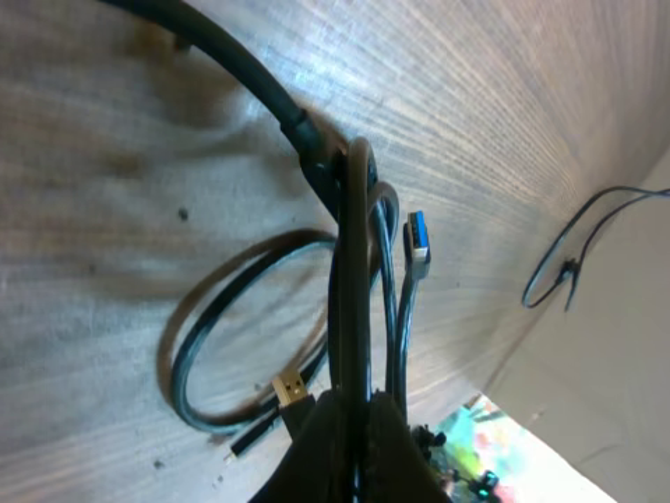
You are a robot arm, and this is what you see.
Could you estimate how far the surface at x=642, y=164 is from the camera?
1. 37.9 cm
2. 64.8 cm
2

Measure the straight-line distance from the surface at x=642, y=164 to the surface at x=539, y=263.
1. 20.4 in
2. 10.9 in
2

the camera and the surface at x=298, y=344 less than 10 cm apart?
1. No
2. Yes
1

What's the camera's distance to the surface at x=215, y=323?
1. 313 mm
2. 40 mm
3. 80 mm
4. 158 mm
4

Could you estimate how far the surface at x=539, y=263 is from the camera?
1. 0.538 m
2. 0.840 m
1

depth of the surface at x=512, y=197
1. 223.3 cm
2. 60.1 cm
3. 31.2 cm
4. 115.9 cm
3

